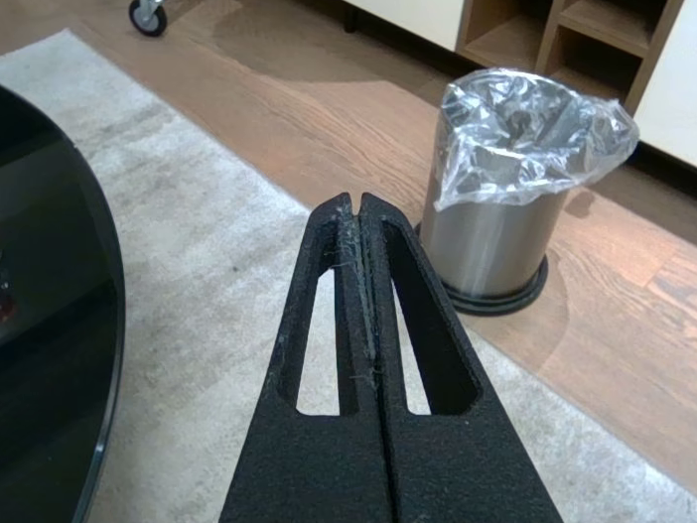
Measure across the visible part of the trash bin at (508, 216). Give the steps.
Physical span ~ 36.3 cm
Opposite edges: (477, 314), (552, 80)
Span in the image = sqrt((552 - 477)**2 + (314 - 80)**2) = 246 px
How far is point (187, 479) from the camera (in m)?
0.852
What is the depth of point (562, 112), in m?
0.894
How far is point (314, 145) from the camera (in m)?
1.345
